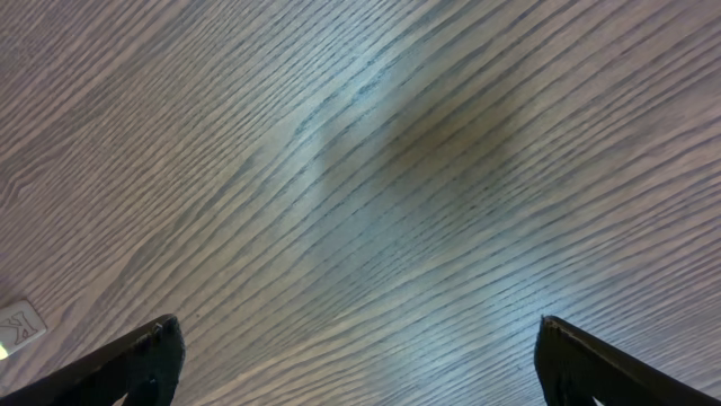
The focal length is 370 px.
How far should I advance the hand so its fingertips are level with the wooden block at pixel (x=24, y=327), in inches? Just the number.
5.3
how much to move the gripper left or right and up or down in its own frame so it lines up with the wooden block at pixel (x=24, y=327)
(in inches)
left by 9.9, down by 5.1
